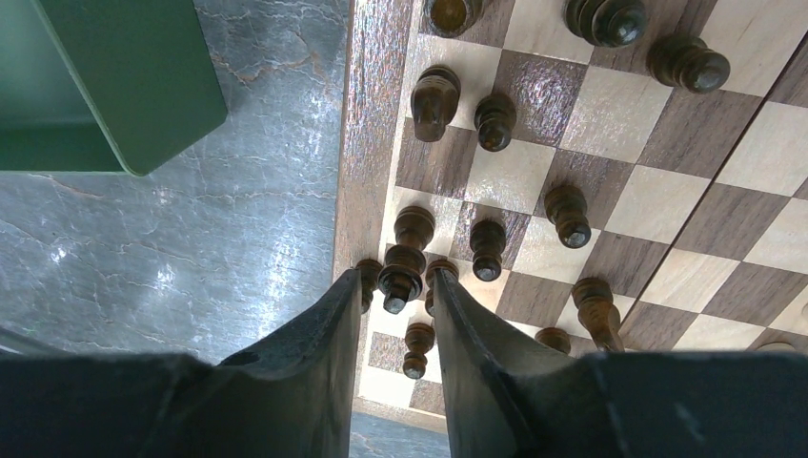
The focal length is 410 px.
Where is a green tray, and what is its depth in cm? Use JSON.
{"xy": [111, 93], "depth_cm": 13.6}
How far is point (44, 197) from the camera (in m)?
0.251
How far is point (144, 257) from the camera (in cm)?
26.4
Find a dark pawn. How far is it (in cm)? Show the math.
Location: (494, 114)
Edges: (474, 123), (515, 123)
Size in pixels = 515 − 474 = 41 px
Physical size ≈ 1.3 cm
Depth = focal length × physical size ÷ size in pixels = 410 × 1.3 ÷ 41 = 13.0 cm
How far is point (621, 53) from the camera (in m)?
0.135
